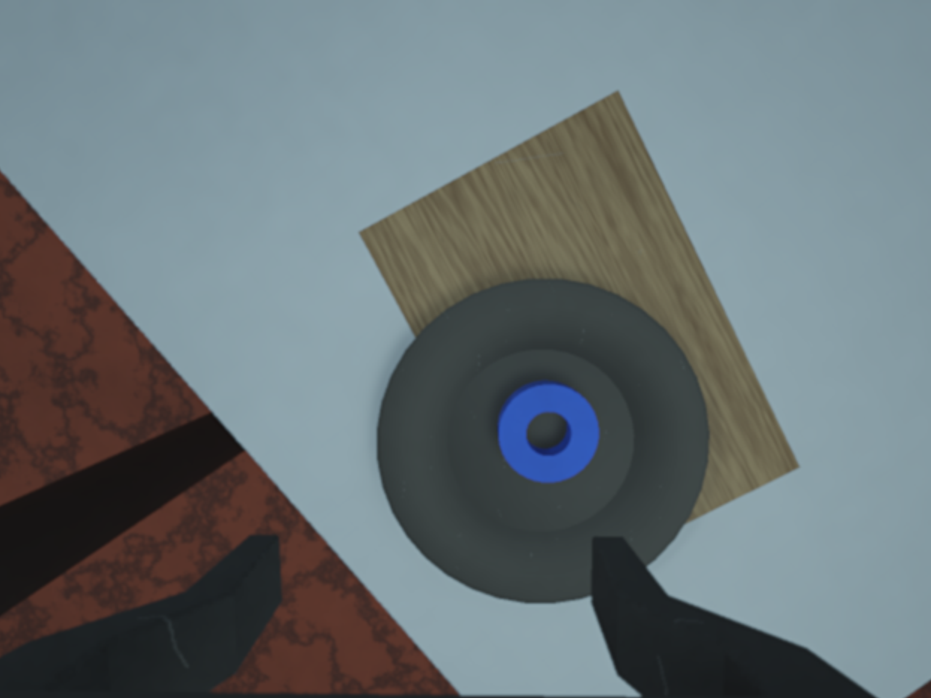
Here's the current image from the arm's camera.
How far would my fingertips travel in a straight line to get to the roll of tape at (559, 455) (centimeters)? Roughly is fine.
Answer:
30
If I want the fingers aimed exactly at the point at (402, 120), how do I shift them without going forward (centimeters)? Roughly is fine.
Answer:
5 to the left, 17 up
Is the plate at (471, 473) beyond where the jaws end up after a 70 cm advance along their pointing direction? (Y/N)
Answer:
N
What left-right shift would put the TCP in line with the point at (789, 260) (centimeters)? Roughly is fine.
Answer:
23 to the right
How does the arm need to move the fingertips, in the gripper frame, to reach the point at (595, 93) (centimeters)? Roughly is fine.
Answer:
9 to the right, 19 up, 31 forward
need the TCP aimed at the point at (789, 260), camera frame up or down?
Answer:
up
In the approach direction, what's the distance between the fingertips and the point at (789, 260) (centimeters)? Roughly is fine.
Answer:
31
